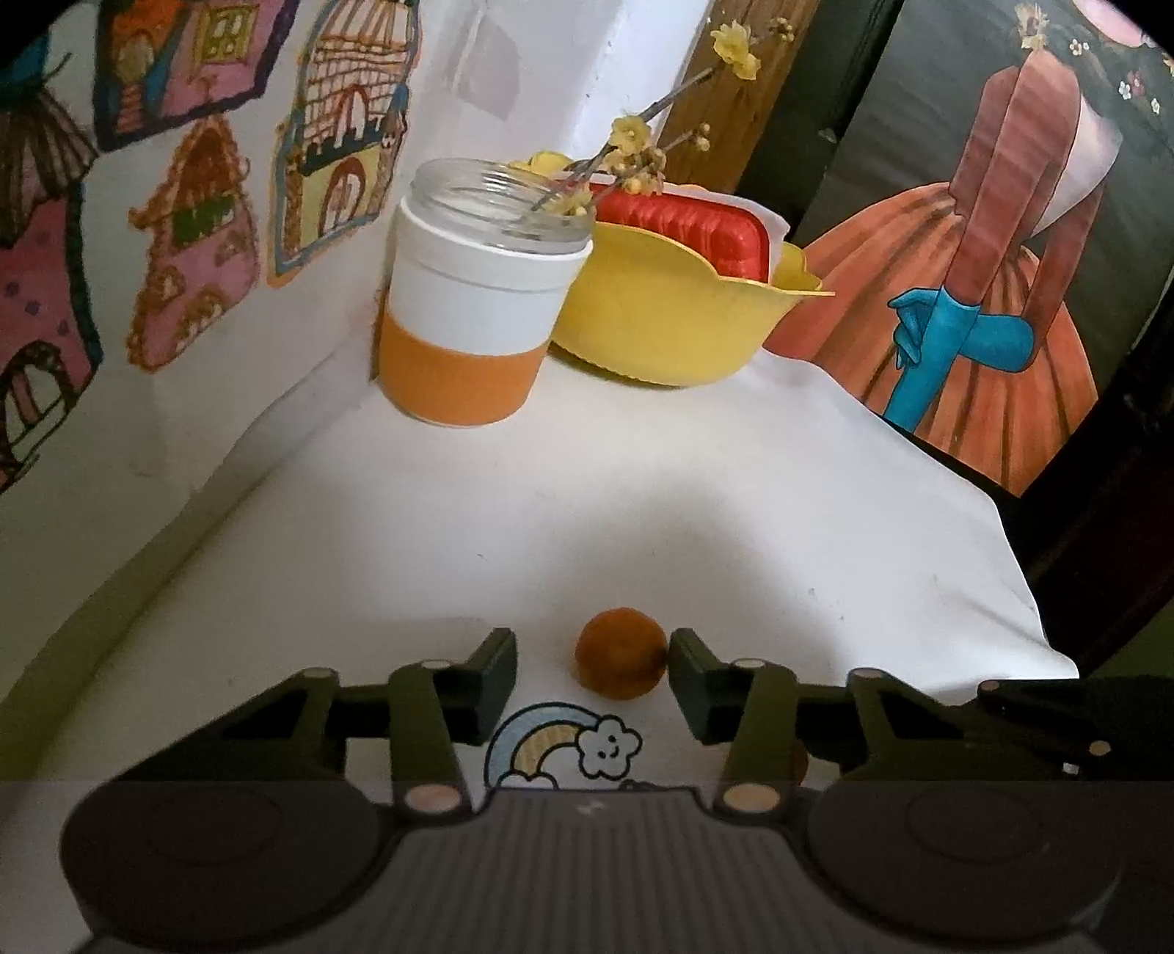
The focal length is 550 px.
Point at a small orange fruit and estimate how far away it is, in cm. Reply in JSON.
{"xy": [621, 651], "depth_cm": 16.4}
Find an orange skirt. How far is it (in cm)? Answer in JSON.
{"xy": [1037, 410], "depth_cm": 63.8}
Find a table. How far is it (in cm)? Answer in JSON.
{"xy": [735, 470], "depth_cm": 30.0}
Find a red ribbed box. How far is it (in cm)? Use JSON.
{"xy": [683, 227], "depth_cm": 27.3}
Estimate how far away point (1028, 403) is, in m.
0.637
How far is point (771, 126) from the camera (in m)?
0.500
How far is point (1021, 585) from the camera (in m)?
0.343
